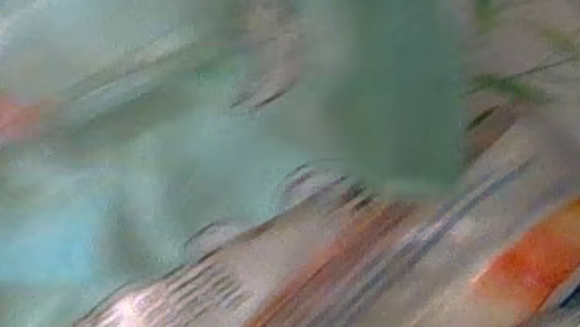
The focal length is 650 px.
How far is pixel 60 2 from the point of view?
0.077 metres

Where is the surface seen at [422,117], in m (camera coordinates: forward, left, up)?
(0.067, -0.014, 0.005)

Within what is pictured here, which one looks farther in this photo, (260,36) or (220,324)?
(220,324)

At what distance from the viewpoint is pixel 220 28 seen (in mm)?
72

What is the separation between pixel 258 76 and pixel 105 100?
2.3cm

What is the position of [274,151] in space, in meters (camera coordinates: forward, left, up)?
(0.086, 0.002, 0.002)

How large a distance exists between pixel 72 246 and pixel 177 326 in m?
0.023

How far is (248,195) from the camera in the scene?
0.094 meters

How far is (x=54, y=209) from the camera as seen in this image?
0.318 ft

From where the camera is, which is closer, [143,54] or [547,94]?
[143,54]

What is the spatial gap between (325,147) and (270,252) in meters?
0.042

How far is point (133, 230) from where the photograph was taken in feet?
0.327

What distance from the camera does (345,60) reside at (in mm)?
65

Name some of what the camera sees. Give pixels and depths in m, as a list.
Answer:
- pale green pouch (149,48): 0.077 m

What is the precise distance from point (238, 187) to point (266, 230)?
0.044 ft

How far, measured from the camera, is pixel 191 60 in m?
0.076

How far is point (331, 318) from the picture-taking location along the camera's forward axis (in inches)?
3.86
